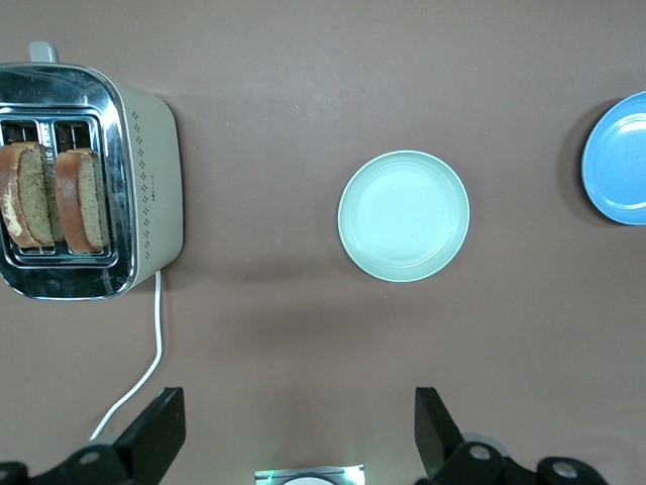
Which way, right or left, is the wrong direction to pan the camera to centre the toaster?
A: right
B: left
A
Which side of centre, left or right, is the only one the toaster is absent from?
A: left
B: right
B
